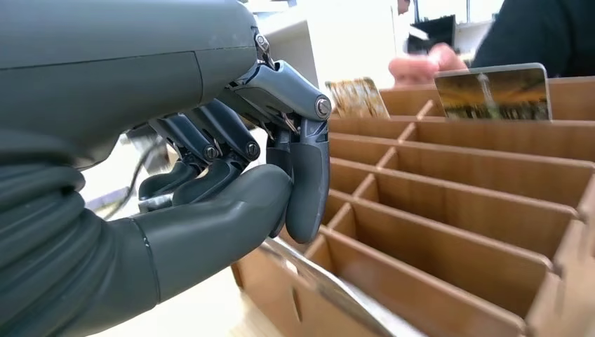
Estimate the distance from the camera to the spot at pixel (365, 129). Use inches.
~10.0 in.

Okay, the spot at pixel (503, 140) versus the spot at pixel (522, 53): which one's closer to the camera?
The spot at pixel (503, 140).

Can you measure the spot at pixel (365, 129) to the spot at pixel (522, 53) in inches?
~17.9 in.

